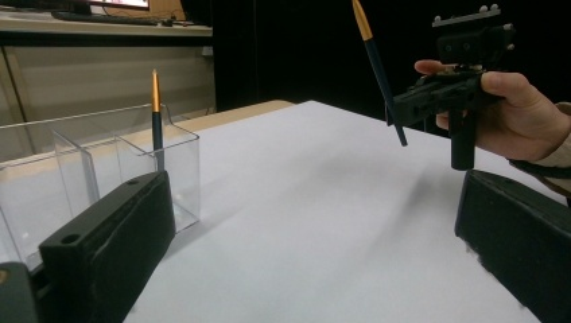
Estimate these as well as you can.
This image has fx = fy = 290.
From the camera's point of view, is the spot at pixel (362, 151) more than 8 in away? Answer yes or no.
Yes

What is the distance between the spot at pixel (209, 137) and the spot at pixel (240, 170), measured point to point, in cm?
11 cm

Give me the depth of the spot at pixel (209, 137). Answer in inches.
18 in

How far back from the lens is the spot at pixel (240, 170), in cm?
38 cm

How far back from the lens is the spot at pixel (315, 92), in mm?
1535 mm

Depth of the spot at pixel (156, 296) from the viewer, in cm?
20 cm

